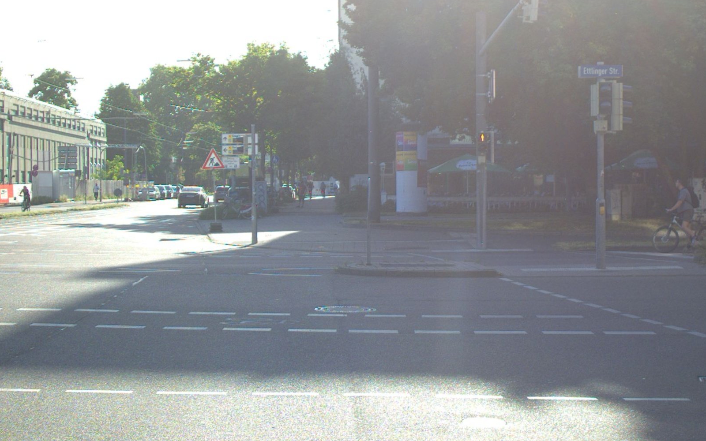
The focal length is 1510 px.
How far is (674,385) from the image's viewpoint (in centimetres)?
1242

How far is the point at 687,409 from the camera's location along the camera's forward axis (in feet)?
36.6

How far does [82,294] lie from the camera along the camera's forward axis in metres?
20.6

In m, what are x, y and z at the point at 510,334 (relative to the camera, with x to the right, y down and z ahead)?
(1.70, 1.23, 16.32)

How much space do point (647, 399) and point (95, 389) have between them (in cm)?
424

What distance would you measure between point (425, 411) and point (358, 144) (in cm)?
6175

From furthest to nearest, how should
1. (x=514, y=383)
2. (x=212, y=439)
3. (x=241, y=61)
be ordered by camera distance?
(x=241, y=61) > (x=514, y=383) > (x=212, y=439)

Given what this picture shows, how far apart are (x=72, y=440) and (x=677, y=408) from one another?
4.51 metres

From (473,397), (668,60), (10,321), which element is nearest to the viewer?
(473,397)

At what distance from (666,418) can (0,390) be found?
496 centimetres

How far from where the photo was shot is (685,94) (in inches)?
1751

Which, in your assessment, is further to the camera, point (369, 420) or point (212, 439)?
point (369, 420)

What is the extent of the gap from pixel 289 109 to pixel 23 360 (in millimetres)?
63685

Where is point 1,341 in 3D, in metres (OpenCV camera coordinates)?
(-3.48, 1.18, 14.95)

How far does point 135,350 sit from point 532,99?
31554 millimetres

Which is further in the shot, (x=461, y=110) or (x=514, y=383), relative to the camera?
(x=461, y=110)

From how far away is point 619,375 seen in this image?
1311cm

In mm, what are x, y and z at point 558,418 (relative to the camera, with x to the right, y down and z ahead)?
(1434, 1373, 10541)

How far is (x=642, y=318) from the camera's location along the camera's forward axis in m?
18.1

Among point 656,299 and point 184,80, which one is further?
point 184,80

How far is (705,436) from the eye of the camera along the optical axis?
32.5 ft

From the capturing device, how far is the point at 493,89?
40.6 meters

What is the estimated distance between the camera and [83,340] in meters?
15.1
